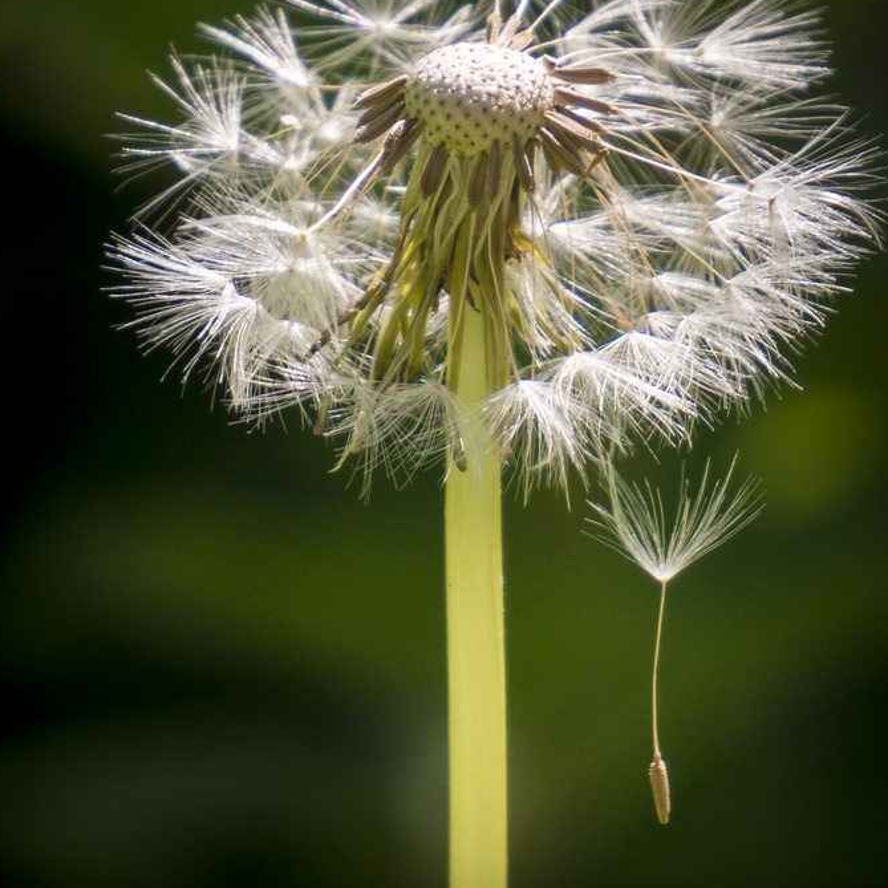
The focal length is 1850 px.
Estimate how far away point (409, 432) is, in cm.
8.5
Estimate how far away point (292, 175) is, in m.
0.095
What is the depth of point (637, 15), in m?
0.101
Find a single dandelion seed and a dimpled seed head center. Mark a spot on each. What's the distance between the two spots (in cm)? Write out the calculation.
Single dandelion seed: at (670, 555), depth ~ 9.4 cm
Dimpled seed head center: at (478, 96), depth ~ 8.1 cm
Offset in the image plane ~ 2.4 cm
Depth offset = 9.4 - 8.1 = 1.3 cm
Distance = sqrt(offset in the image plane**2 + depth offset**2) = sqrt(2.4**2 + 1.3**2) = 2.7 cm
